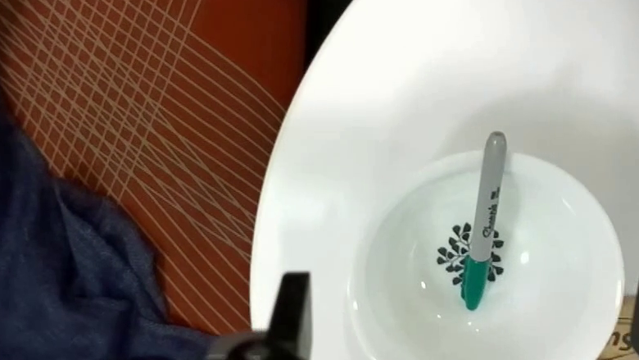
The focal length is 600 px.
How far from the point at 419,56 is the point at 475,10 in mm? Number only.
41
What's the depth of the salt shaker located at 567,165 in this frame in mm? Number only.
salt shaker not found
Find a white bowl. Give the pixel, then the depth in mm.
566,322, 331 mm
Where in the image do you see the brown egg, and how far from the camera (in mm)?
can't see any brown egg
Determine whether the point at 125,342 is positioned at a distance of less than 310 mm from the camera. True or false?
false
